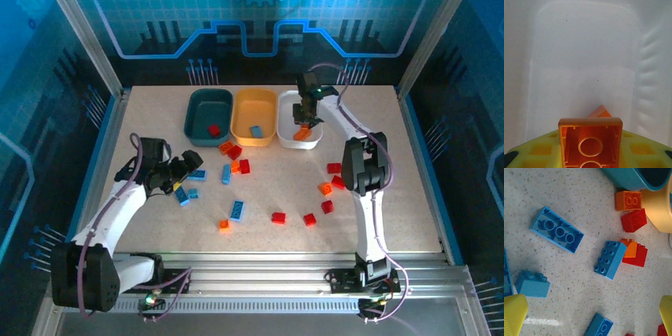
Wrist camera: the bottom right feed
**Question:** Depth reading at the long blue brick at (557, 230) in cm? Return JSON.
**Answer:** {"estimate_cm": 18.0}

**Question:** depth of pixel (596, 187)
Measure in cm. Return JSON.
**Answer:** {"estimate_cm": 22.1}

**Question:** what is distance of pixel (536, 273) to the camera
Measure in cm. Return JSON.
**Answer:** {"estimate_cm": 18.5}

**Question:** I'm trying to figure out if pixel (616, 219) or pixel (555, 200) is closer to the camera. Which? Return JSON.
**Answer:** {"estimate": "pixel (555, 200)"}

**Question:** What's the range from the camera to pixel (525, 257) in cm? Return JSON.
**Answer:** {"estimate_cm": 17.6}

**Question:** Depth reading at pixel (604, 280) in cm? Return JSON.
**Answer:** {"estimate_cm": 25.9}

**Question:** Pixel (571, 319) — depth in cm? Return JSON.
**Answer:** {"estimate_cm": 22.9}

